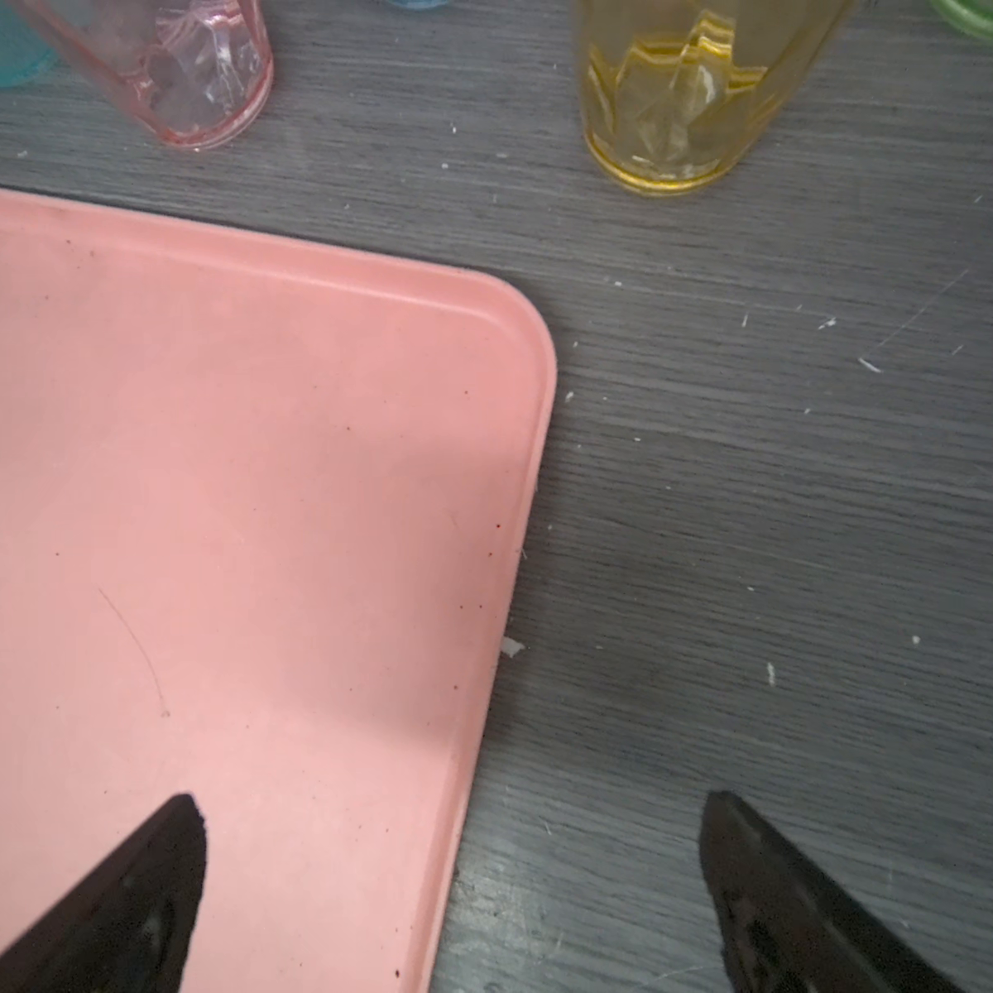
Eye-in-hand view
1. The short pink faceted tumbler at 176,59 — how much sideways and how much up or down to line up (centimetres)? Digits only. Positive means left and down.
[9.2, -12.8]
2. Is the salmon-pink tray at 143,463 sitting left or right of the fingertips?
left
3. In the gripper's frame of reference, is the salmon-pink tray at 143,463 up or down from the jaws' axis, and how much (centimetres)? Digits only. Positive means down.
-0.7
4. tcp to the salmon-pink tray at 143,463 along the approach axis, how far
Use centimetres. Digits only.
12.7
